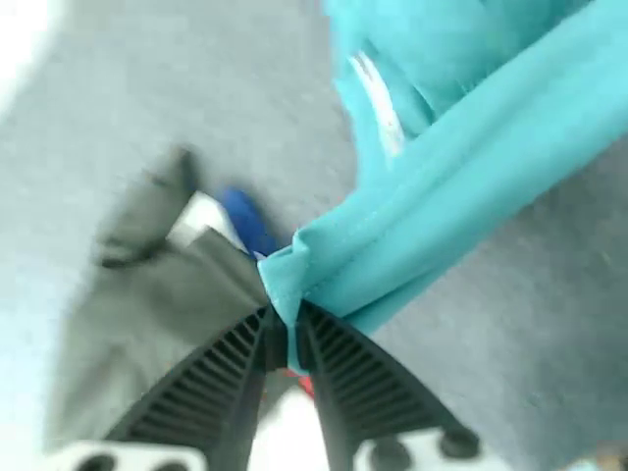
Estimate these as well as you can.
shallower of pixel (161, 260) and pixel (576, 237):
Pixel (576, 237)
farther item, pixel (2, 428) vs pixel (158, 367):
Pixel (2, 428)
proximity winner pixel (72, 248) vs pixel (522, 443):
Pixel (522, 443)
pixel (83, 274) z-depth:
39.9 centimetres
